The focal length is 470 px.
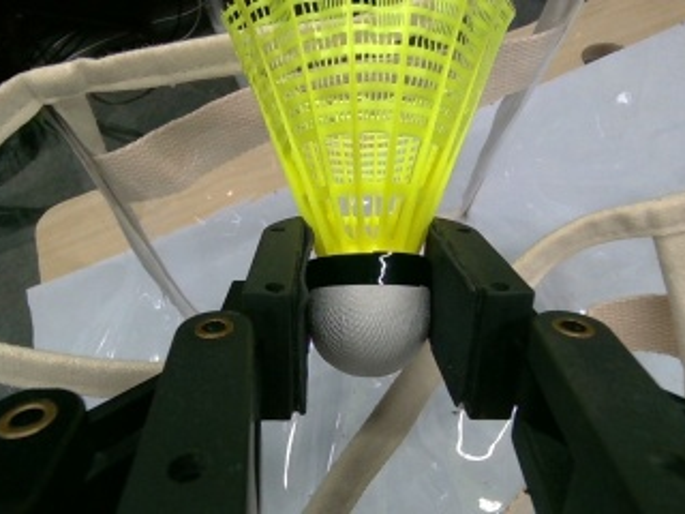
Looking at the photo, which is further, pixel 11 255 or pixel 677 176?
pixel 11 255

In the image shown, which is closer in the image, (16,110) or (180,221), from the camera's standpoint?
(16,110)

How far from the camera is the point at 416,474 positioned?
259mm

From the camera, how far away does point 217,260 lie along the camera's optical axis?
1.134 feet

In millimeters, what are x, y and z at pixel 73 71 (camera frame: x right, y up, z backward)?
(-76, 52, -129)

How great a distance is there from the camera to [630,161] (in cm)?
35.6

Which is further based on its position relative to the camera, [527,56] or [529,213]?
[529,213]

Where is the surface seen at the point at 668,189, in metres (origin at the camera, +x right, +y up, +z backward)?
(0.239, 0.049, -0.341)

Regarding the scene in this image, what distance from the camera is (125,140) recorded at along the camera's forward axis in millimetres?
1360

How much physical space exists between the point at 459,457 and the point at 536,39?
0.701 feet

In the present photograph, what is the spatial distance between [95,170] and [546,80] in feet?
1.358

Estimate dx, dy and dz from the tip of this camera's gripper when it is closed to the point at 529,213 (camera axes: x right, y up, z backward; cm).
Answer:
(12.8, 3.9, -22.5)

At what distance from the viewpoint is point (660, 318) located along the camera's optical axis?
140mm

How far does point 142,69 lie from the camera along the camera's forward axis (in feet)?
0.439

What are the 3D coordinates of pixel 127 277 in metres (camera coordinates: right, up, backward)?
(-0.160, -0.015, -0.342)

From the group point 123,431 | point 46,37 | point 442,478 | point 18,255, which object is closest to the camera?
point 123,431

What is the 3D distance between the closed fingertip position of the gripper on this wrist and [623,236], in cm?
7.2

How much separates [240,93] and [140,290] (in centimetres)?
20.7

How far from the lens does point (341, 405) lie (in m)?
0.280

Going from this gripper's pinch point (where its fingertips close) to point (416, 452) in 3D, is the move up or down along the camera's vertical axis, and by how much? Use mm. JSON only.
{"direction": "down", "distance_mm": 104}

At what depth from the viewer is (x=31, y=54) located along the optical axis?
150.2 centimetres

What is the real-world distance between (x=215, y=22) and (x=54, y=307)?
146.9cm

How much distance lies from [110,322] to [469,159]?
0.294 meters

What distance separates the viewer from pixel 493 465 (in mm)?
259

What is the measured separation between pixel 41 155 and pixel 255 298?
158.8 centimetres

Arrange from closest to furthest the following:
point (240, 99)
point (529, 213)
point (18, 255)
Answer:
point (240, 99), point (529, 213), point (18, 255)

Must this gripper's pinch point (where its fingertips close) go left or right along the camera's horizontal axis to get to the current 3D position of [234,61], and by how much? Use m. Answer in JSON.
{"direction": "left", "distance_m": 0.040}
